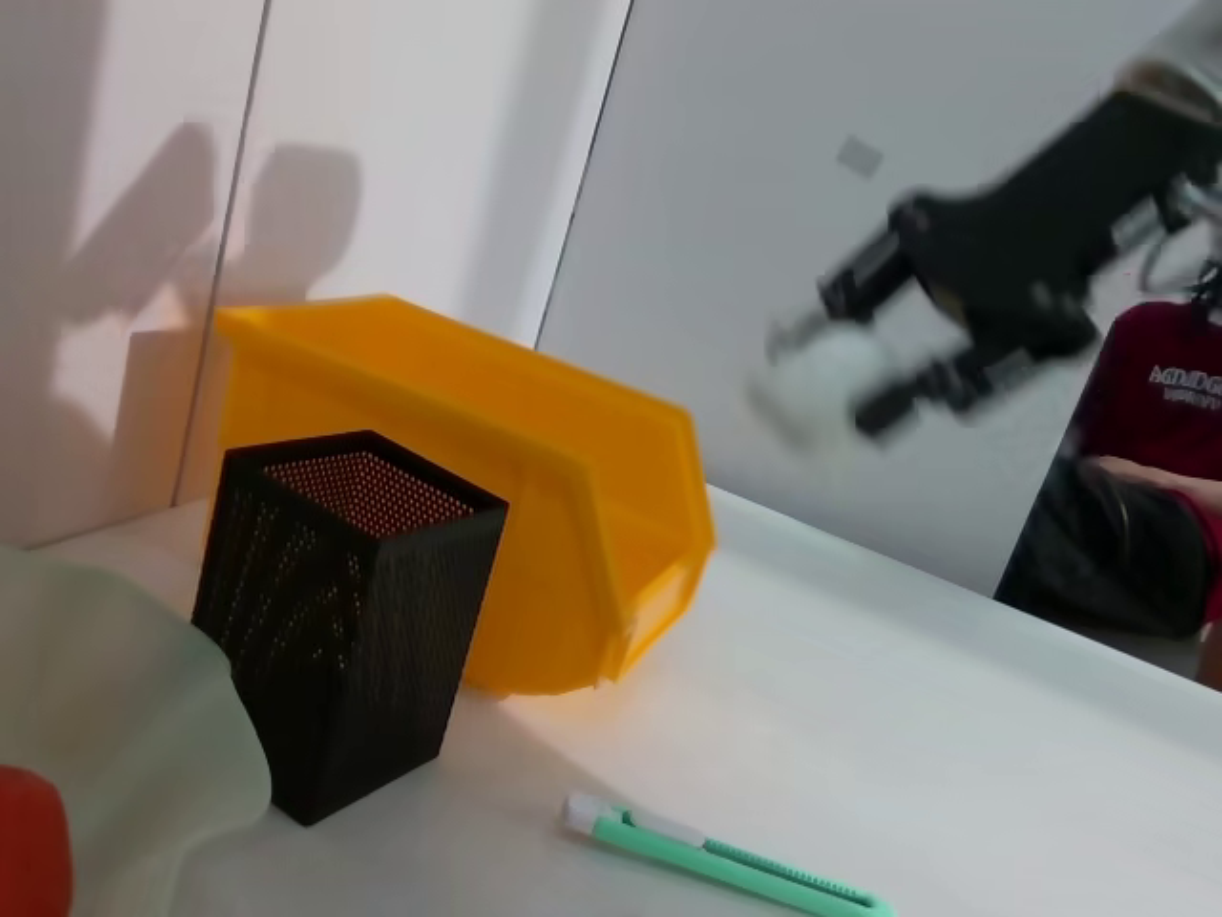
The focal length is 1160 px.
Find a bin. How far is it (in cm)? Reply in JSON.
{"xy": [325, 354], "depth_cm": 48.4}
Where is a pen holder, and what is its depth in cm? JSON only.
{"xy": [350, 549], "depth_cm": 36.7}
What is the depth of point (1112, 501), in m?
1.951
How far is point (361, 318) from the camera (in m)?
0.595
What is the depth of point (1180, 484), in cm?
210.8
